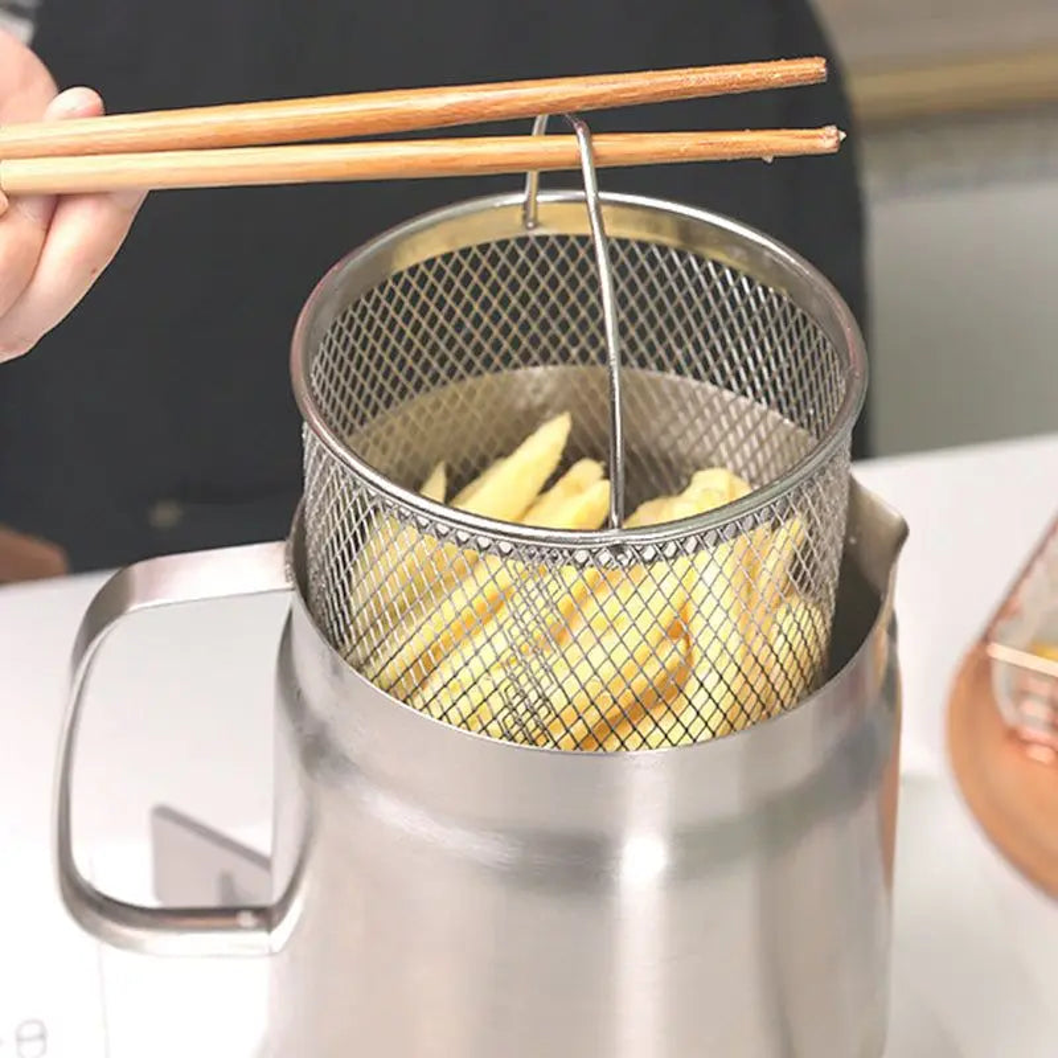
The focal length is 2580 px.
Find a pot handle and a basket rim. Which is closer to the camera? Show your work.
Pot handle: at (90, 636), depth ≈ 52.2 cm
Basket rim: at (599, 534), depth ≈ 46.8 cm
Compare the depths: 46.8 < 52.2
Closer: basket rim
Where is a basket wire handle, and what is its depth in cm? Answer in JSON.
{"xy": [606, 300], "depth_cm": 47.7}
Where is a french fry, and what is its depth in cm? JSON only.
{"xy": [441, 564], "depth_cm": 50.8}
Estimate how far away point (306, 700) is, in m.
0.525
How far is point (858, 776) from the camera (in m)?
0.518
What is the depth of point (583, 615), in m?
0.499
